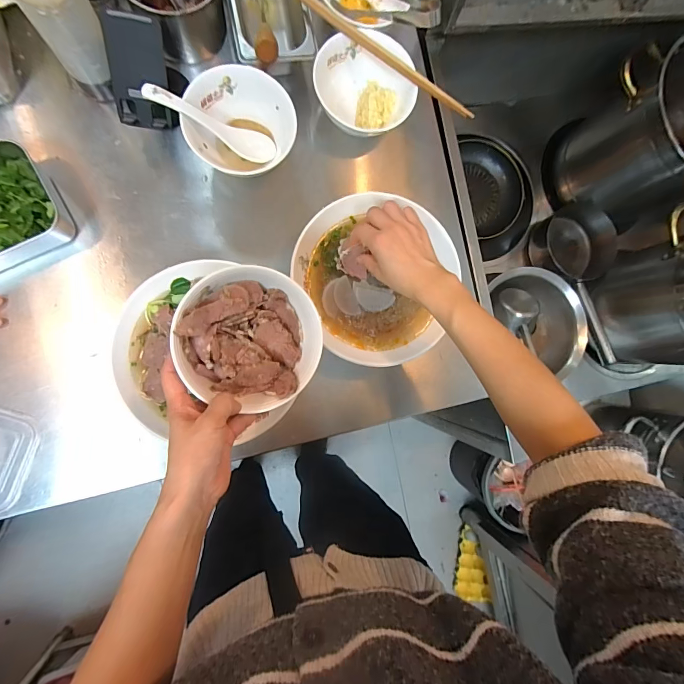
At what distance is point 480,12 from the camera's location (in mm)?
637

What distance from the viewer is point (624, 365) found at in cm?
103.1

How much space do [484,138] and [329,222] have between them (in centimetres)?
63.8

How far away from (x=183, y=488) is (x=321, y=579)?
20.2 cm

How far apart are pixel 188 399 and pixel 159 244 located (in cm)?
29.1

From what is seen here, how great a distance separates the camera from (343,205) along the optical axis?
515 millimetres

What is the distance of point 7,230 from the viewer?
0.466 metres

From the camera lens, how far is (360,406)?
565mm

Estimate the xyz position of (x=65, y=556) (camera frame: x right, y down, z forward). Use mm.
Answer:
(-1003, 776, 1362)

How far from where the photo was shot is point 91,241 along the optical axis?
1.761 feet

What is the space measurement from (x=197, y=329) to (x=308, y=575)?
294 millimetres

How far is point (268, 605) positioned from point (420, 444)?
3.473ft

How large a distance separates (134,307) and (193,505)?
265mm

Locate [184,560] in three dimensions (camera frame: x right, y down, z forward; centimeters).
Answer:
(-12.9, 17.9, 30.9)

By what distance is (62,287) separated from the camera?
52.3 centimetres

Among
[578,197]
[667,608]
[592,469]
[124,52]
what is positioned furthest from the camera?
[578,197]

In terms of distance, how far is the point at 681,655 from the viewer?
0.612ft

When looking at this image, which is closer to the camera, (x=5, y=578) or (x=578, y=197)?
(x=578, y=197)

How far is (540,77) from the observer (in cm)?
82.0

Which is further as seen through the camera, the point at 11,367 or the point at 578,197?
the point at 578,197

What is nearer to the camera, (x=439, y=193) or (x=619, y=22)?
(x=439, y=193)

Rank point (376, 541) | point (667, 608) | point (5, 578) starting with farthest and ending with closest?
point (5, 578), point (376, 541), point (667, 608)

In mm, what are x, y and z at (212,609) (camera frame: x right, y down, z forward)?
(-148, 306, 429)
